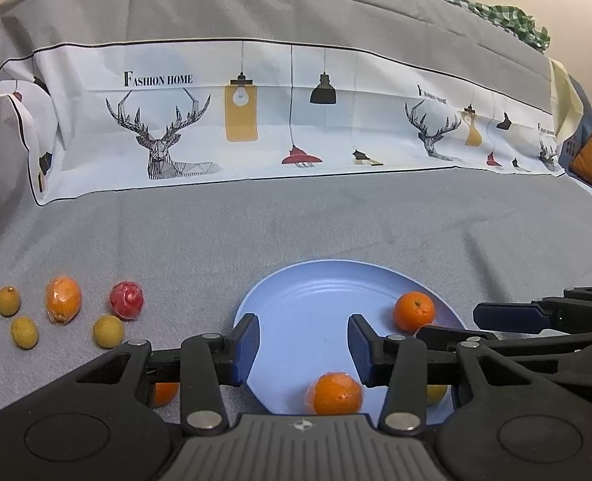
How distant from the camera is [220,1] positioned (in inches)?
20.01

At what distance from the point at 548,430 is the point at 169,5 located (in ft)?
2.293

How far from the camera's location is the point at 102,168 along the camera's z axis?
0.498 m

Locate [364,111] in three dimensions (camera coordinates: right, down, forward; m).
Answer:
(0.147, -0.280, 0.688)

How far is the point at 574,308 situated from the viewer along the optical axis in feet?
0.458

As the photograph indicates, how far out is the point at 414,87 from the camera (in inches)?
27.68

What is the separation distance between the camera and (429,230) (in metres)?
0.473

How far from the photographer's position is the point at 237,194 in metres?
0.488

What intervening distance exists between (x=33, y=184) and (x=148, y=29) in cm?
33.6

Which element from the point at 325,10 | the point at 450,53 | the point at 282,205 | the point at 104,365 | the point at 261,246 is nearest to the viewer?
the point at 104,365

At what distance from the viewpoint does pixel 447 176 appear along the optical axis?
680mm

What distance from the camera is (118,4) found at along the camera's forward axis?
0.438 meters

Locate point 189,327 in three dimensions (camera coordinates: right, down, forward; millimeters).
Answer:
(-92, 74, 274)

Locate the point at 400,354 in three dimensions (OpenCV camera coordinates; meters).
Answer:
(0.031, 0.034, 0.092)

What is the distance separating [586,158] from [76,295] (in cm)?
171.8

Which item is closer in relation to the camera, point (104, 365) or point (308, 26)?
point (104, 365)

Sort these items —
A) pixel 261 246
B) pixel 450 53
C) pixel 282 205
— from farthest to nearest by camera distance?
1. pixel 450 53
2. pixel 282 205
3. pixel 261 246

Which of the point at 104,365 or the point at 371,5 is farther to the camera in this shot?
the point at 371,5

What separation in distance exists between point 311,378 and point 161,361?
7.01 inches

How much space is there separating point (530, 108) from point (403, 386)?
1.217 m

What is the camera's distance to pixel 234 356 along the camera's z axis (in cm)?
10.1

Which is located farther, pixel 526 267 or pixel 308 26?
pixel 308 26

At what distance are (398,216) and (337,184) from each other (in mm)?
121
